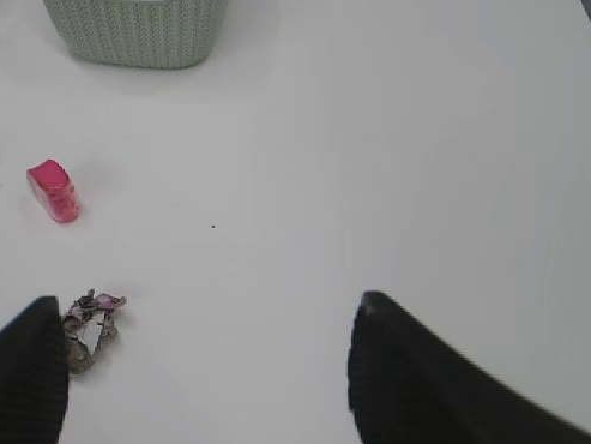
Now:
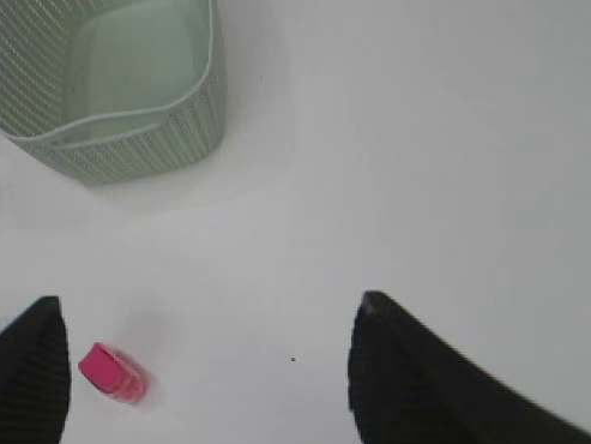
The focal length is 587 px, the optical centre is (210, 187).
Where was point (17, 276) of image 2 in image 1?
out of view
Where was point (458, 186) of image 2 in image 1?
[385, 142]
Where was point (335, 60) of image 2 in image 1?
[315, 34]
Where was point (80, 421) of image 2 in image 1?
[9, 225]
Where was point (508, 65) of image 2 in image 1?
[448, 74]
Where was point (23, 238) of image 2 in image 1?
[5, 81]
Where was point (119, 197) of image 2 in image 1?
[102, 76]
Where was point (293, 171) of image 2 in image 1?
[256, 97]
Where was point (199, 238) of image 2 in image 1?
[162, 122]
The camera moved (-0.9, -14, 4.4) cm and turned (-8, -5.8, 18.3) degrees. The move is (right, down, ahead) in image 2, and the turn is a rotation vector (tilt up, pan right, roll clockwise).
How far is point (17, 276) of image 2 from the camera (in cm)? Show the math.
In image 1: out of view, so can't triangulate
Depth by eye ≈ 42.5 cm
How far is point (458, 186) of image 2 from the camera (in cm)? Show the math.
In image 1: (385, 142)
Lens distortion: small
With the camera's turn undone = (385, 142) rotated by (8, 5.8, -18.3) degrees = (419, -10)
Shift in y = -10 − 186 = -196 px
Pixels from centre = -10 − 187 = -197 px
Depth = (focal length × move down − pixels from centre × move ahead) / shift = (587 × (-14) − (-197) × 4.4) / (-196) = (-8218 − (-866.8)) / (-196) = -7351.2 / (-196) = 37.5 cm
